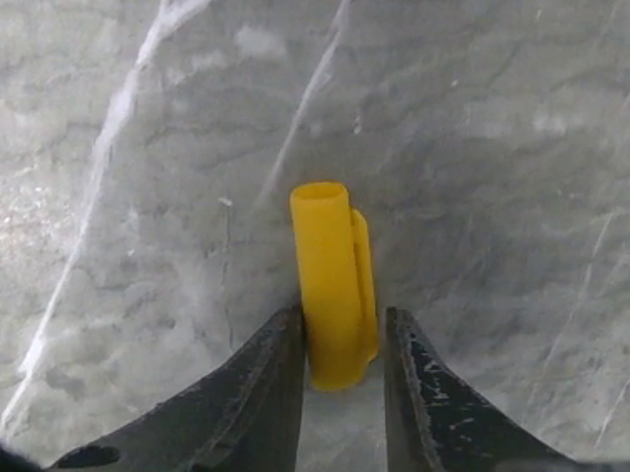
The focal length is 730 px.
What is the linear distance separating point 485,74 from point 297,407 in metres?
0.073

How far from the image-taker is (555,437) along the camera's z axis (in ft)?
0.576

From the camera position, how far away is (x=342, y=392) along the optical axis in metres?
0.162

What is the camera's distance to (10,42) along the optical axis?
125 mm

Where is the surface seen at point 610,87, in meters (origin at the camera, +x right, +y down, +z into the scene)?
(0.060, -0.030, 0.142)

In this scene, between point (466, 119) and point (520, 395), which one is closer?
point (466, 119)

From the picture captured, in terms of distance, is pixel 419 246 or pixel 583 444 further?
pixel 583 444

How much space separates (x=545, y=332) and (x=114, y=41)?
0.110 meters

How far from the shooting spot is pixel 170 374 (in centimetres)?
15.4

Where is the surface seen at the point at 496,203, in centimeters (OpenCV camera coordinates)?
(3.8, -0.7, 14.9)

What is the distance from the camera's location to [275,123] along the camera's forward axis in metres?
0.136

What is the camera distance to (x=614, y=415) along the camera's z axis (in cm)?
17.5

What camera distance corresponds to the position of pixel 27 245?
139 mm

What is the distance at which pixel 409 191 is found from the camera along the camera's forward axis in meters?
0.146

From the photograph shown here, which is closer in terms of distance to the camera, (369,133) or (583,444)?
(369,133)

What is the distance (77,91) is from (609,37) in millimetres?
101

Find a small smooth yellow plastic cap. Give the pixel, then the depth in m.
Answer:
(332, 285), 0.142 m

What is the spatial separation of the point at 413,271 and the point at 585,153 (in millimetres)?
44
